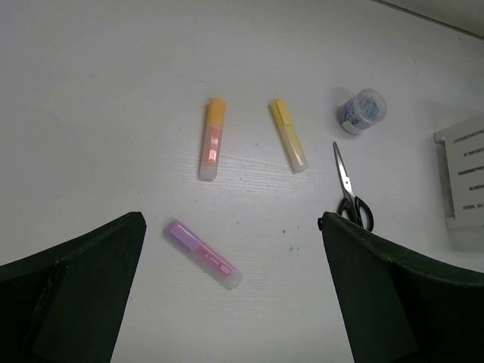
If the picture were rotated 90 degrees to the right, would the purple highlighter located at (x=204, y=256) sit below or above the yellow highlighter located at (x=280, y=109)?
1) below 2) above
2

In the camera's image, would moving the purple highlighter located at (x=204, y=256) straight to the left head it toward the yellow highlighter located at (x=280, y=109)?
1) no 2) yes
1

